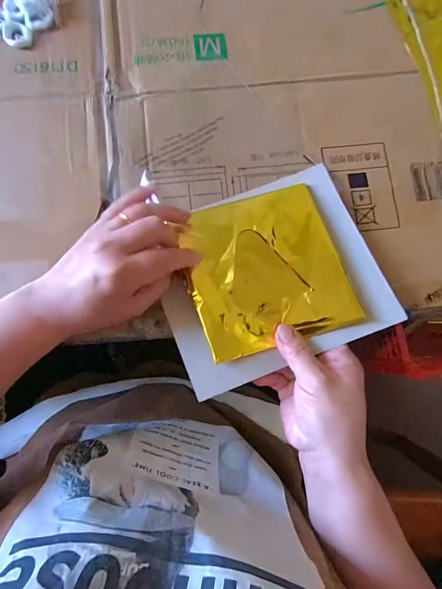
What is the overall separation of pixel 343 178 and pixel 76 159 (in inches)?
10.43

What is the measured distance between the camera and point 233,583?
7.43 inches

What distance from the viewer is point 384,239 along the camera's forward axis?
1.100ft

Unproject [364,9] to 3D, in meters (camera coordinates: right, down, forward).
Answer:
(0.155, -0.311, 0.378)

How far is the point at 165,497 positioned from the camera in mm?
245

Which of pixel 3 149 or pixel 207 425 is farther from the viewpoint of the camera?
pixel 207 425

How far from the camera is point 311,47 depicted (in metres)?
0.36

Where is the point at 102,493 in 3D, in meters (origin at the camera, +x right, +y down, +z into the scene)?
(-0.081, 0.135, 0.223)

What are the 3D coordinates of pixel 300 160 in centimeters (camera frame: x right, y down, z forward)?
(7.7, -13.3, 33.8)

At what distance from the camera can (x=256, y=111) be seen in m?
0.34

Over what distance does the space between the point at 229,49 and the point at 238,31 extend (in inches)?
0.98

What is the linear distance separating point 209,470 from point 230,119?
1.119 ft

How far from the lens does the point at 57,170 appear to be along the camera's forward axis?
0.32 m

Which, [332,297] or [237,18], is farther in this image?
[237,18]

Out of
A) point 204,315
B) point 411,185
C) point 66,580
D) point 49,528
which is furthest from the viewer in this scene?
point 411,185

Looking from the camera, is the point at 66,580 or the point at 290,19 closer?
the point at 66,580

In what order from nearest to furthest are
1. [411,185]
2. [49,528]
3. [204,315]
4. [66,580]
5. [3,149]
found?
[66,580]
[49,528]
[204,315]
[3,149]
[411,185]

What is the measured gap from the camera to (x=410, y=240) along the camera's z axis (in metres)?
0.34

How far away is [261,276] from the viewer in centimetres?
30.0

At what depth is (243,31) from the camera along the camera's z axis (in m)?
0.36

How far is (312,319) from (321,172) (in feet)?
0.47

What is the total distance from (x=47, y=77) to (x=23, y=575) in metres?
0.41

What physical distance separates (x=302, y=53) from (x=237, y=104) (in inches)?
3.70
